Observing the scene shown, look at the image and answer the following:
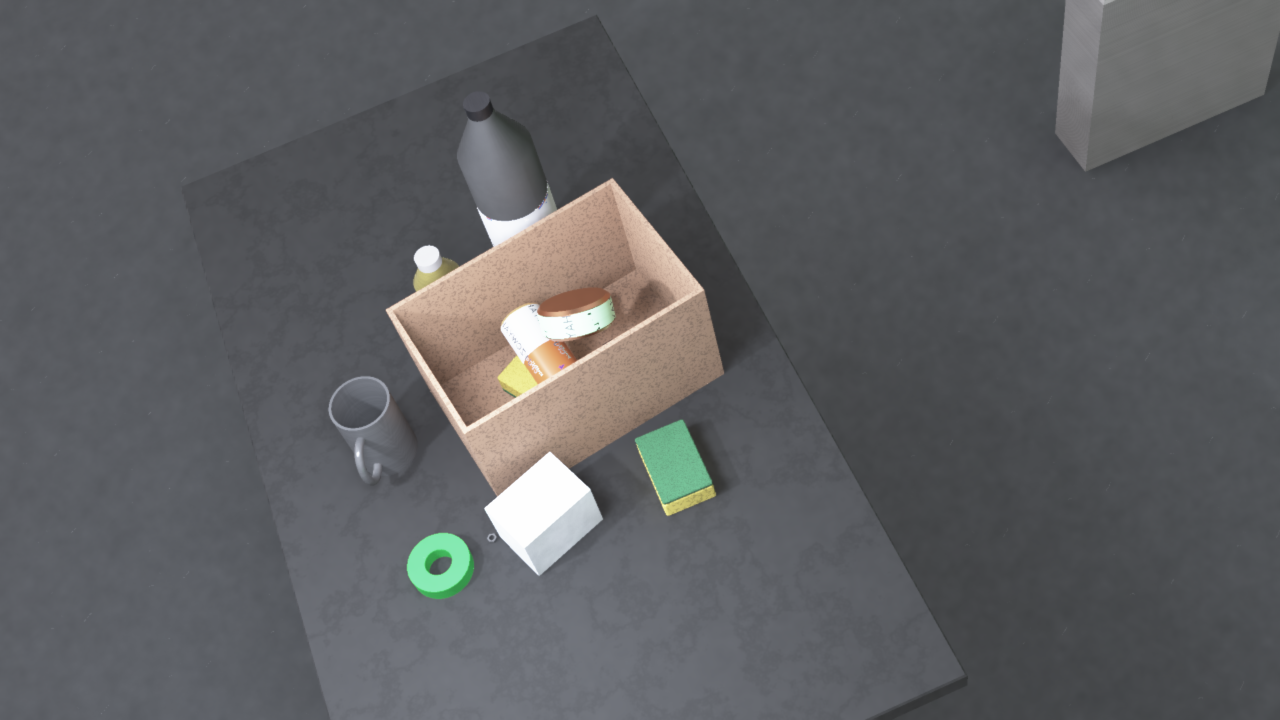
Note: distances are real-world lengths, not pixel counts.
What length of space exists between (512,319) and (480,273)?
0.064 metres

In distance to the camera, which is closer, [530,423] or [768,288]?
[530,423]

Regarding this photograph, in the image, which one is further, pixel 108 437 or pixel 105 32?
pixel 105 32

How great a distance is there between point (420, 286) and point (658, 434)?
1.103 ft

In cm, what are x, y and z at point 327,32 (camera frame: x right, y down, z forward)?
(-66.7, -69.9, 321.5)

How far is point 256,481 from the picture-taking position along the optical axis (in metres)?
2.621

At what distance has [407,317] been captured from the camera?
67.26 inches

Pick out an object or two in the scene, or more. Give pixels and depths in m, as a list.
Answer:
- can [576, 314]: 1.655 m
- bottle [502, 170]: 1.680 m

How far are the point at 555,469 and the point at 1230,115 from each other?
5.366ft

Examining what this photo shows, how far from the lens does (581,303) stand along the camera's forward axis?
1.671 m

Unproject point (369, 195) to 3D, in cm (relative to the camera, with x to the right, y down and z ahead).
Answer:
(-36.3, -22.1, 201.9)

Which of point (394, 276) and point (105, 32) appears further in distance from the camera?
point (105, 32)

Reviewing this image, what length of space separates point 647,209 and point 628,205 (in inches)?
8.43

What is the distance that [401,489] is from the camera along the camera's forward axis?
1759mm

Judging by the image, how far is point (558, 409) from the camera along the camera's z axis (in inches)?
64.56

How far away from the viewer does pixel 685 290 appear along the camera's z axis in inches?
66.25

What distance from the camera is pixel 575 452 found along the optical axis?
171.7cm

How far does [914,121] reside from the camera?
110.24 inches
